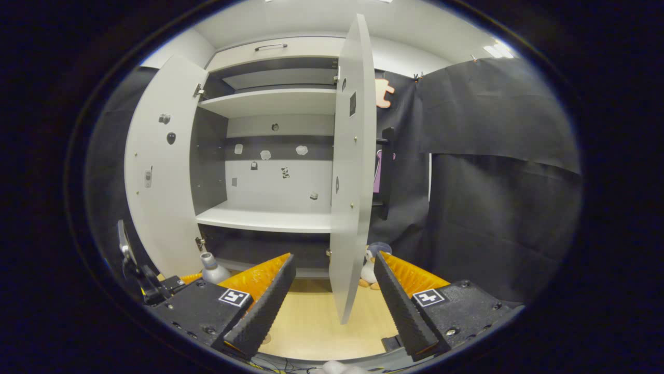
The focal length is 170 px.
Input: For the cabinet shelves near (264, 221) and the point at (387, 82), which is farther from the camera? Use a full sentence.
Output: As for the cabinet shelves near (264, 221) and the point at (387, 82), the farther away is the point at (387, 82).
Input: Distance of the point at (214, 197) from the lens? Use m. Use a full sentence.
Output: In camera coordinates, the point at (214, 197) has a depth of 0.545 m.
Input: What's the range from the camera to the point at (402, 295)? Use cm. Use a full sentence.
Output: Seen from the camera, the point at (402, 295) lies at a depth of 7.3 cm.
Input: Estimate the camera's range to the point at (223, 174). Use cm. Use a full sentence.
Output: The z-distance from the camera to the point at (223, 174) is 60.8 cm.
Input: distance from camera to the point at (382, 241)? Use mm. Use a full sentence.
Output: The camera is separated from the point at (382, 241) by 1109 mm.
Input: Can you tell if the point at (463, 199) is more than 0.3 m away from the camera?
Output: Yes
